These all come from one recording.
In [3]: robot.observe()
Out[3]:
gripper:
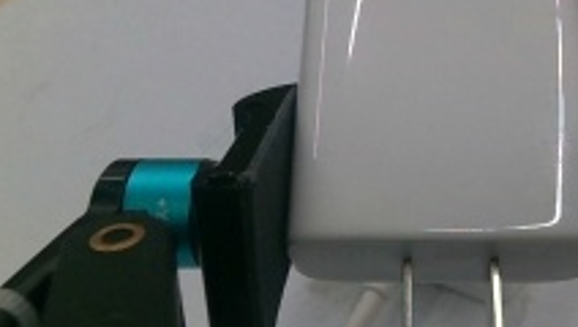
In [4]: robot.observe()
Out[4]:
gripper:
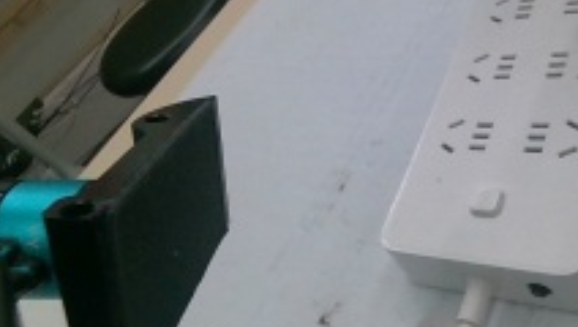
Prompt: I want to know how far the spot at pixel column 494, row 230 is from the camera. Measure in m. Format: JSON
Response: {"result_m": 0.219}

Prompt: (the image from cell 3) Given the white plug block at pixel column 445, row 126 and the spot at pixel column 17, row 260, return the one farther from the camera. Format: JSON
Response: {"result": "spot at pixel column 17, row 260"}

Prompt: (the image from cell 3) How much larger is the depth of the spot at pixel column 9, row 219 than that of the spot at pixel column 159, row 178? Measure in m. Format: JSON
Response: {"result_m": 0.199}

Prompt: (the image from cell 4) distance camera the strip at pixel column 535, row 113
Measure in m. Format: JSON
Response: {"result_m": 0.241}

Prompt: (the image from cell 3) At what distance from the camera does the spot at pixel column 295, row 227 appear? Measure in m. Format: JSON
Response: {"result_m": 0.093}

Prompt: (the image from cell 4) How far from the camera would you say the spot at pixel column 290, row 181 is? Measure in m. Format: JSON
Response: {"result_m": 0.351}

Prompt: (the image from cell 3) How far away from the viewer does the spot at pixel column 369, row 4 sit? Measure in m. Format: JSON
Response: {"result_m": 0.109}

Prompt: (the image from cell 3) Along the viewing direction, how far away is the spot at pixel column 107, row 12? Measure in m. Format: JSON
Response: {"result_m": 0.374}

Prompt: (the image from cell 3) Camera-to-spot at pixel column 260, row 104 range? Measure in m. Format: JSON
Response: {"result_m": 0.102}

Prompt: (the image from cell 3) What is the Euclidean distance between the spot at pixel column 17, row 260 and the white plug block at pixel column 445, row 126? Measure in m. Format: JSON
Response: {"result_m": 0.231}

